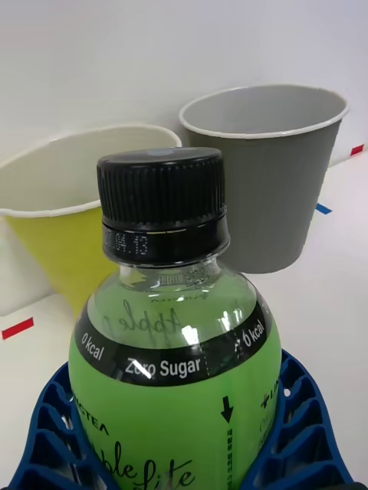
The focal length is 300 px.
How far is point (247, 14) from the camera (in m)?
0.422
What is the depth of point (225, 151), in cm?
33.7
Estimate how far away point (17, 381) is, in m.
0.383
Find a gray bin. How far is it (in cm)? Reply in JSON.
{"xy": [276, 155], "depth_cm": 33.1}
